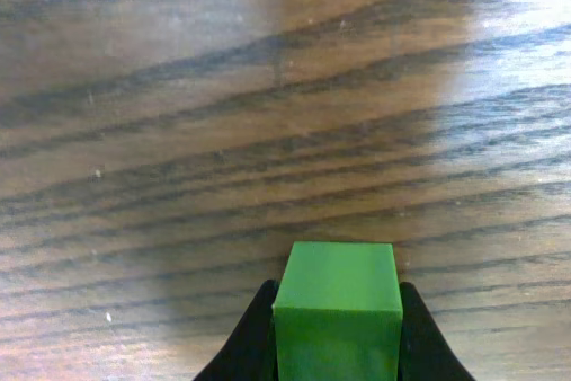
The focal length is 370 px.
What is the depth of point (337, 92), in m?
0.083
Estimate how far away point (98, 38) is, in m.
0.080
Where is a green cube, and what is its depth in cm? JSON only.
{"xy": [337, 304], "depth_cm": 7.5}
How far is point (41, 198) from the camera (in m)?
0.095
